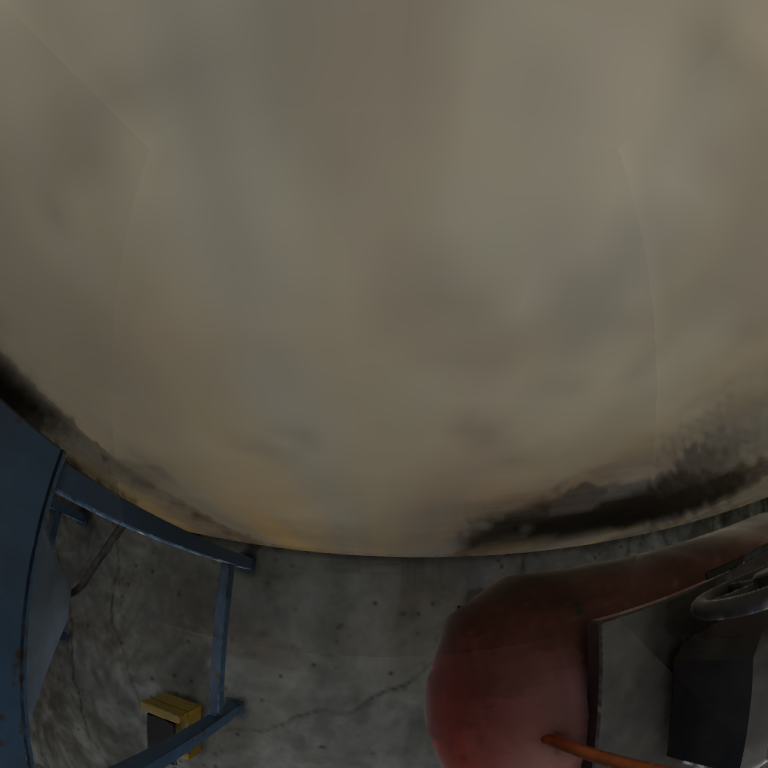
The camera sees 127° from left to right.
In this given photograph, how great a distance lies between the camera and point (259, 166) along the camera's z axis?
0.348ft

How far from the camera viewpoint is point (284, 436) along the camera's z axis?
0.292 metres

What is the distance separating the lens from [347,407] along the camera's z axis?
246 millimetres

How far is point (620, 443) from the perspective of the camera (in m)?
0.294

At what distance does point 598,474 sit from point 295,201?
1.429 ft

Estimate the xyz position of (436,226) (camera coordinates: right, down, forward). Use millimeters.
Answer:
(21, -63, 128)

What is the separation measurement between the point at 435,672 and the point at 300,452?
1.407 ft

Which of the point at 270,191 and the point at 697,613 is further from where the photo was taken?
the point at 697,613

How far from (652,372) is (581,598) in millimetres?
360

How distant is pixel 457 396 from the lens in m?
0.230

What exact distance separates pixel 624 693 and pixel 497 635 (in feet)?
0.633

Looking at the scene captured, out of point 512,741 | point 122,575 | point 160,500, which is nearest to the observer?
point 512,741

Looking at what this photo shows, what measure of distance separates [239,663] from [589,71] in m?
1.321

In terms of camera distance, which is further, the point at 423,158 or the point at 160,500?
the point at 160,500

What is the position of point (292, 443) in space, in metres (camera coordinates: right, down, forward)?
(-0.083, 0.054, 0.303)

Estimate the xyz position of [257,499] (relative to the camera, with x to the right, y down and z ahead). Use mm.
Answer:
(-194, 177, 488)

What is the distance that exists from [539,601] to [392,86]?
0.532 meters

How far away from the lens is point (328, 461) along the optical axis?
1.099ft

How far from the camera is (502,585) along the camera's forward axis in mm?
473

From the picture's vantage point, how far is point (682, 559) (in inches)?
15.57

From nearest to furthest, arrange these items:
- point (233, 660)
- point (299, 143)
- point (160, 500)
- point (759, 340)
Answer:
point (299, 143) → point (759, 340) → point (160, 500) → point (233, 660)

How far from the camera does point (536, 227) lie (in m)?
0.124

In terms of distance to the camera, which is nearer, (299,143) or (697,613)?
(299,143)
